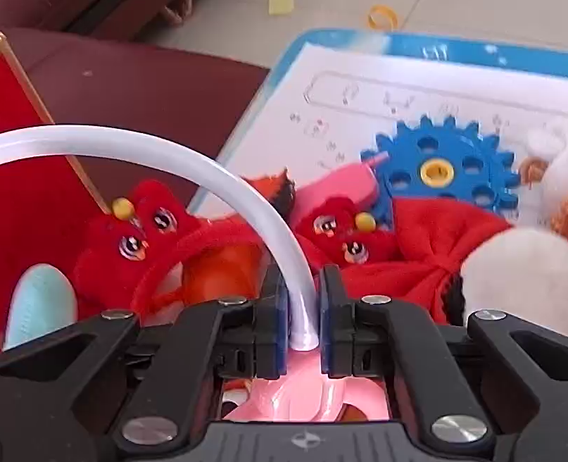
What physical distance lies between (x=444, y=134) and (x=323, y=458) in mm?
366

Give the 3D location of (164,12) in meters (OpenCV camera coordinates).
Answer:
(-0.352, -0.621, 1.402)

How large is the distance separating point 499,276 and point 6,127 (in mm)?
279

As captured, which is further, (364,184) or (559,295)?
(364,184)

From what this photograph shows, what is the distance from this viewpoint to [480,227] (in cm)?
31.5

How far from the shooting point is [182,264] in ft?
1.102

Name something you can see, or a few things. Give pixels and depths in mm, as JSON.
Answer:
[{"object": "blue gear", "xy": [438, 173], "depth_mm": 375}]

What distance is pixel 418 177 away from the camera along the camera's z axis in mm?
374

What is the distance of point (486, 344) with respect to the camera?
8.5 centimetres

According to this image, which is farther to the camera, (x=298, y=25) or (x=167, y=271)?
(x=298, y=25)

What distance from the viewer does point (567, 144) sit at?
313mm

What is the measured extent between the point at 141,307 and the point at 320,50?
32.3 centimetres

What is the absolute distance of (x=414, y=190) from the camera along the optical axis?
1.206 ft

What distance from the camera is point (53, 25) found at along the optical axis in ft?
3.444

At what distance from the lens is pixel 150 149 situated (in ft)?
0.390

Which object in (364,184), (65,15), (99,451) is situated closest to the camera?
(99,451)

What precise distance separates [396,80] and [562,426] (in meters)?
0.437

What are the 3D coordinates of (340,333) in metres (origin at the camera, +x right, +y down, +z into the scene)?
(0.012, 0.022, 0.109)
